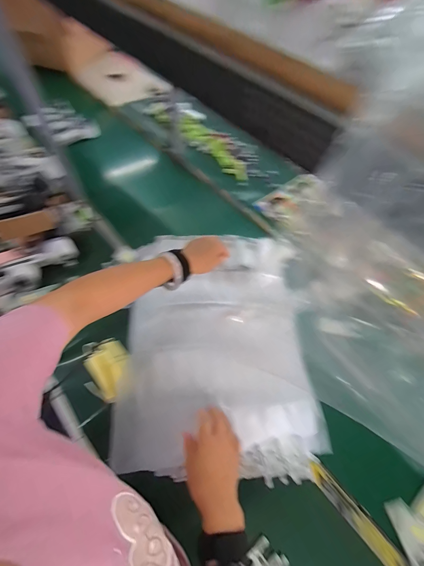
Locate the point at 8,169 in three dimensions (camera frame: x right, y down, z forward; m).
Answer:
(-0.674, -0.378, 0.854)

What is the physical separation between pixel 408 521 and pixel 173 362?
1.813 ft

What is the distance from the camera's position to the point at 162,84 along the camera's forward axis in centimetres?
142.2

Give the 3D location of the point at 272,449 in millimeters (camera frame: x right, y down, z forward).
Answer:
(114, 314, 485)

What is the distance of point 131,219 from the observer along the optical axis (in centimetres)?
92.1

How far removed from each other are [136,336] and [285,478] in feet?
1.333

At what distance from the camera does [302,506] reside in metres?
0.557

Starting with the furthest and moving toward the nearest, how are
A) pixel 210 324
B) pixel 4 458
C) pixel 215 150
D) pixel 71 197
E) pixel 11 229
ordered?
1. pixel 215 150
2. pixel 71 197
3. pixel 11 229
4. pixel 210 324
5. pixel 4 458

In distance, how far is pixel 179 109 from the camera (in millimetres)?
1198

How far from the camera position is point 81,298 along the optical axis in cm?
37.4

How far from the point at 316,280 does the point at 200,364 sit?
1.618ft

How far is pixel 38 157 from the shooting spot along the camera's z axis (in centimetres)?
94.1

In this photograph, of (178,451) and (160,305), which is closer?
(178,451)

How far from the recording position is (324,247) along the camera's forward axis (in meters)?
0.819

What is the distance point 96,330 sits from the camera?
671mm

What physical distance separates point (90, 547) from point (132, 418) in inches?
11.57

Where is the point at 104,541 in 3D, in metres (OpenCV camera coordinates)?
(-0.089, 0.214, 0.213)

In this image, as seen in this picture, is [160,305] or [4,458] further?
[160,305]

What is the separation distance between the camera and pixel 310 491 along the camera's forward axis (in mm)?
563

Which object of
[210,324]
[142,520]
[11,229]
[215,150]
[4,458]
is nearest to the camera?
[4,458]

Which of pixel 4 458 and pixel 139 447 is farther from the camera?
pixel 139 447

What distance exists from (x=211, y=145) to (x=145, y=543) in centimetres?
118.2

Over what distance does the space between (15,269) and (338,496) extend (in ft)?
3.040
